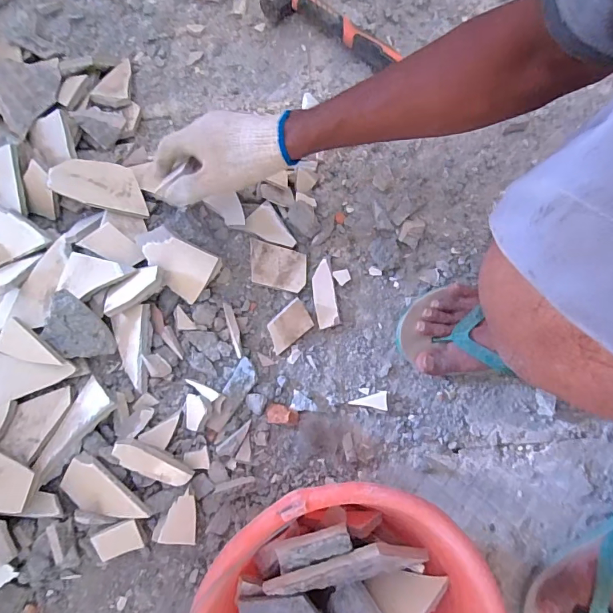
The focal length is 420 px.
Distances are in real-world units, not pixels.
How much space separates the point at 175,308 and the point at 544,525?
515 millimetres

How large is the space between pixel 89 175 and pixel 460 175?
0.496m

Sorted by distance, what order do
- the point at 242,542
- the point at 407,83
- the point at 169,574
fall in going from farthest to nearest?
the point at 169,574 → the point at 407,83 → the point at 242,542

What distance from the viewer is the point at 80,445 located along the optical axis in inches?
19.21

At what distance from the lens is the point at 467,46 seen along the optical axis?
356mm

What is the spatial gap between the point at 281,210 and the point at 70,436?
38.1cm

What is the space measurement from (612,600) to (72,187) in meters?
0.766

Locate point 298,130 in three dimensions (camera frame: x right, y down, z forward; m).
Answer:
(-0.008, -0.172, 0.410)

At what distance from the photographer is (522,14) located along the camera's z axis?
33.8cm

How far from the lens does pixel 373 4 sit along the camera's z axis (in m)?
0.643

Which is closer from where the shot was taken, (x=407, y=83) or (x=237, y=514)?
(x=407, y=83)

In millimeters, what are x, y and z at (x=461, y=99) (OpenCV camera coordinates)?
(139, -186, 376)

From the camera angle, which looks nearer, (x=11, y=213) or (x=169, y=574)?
(x=169, y=574)

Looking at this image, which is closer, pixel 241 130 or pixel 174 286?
pixel 241 130

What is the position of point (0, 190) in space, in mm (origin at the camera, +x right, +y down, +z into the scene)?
(-405, -154, 553)

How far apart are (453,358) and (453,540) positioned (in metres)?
0.213

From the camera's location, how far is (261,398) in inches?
20.31

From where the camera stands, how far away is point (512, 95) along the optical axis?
0.365m

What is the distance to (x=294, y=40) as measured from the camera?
633 millimetres

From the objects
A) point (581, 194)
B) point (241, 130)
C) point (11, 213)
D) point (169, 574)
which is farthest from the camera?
point (11, 213)

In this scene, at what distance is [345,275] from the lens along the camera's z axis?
553 mm

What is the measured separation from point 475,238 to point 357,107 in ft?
0.850

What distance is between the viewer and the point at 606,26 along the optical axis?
9.84 inches
